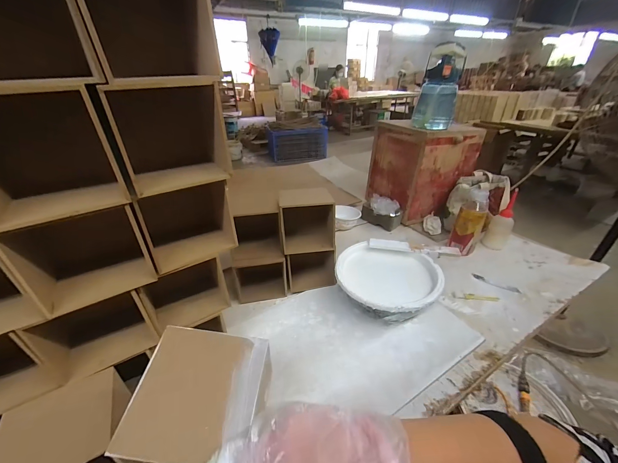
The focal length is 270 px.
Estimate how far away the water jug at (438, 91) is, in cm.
75.1
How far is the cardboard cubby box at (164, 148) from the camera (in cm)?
32.8
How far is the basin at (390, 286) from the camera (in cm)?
58.7
